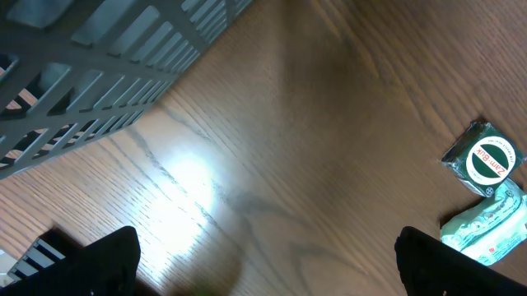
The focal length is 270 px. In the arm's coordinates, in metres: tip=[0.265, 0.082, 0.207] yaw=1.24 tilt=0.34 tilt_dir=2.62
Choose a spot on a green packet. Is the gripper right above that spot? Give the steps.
Green packet: at (483, 156)
Where the gripper would land: (252, 155)
Gap right in the picture ≈ 0.259 m
Gap up in the picture ≈ 0.003 m
Picture right, in the arm's axes = (cos(yaw), sin(yaw)) = (cos(1.24), sin(1.24)) = (0.325, 0.946)
Picture up, in the arm's axes = (-sin(yaw), cos(yaw)) = (-0.946, 0.325)
Move = gap right * picture right + gap up * picture up = 0.259 * (0.325, 0.946) + 0.003 * (-0.946, 0.325) = (0.081, 0.246) m
Target = tip + move = (0.265, 0.082) + (0.081, 0.246) = (0.346, 0.328) m
Length of the move = sqrt(0.081^2 + 0.246^2) = 0.259 m
Lined up (within 0.02 m)? 0.259 >= 0.02, so no
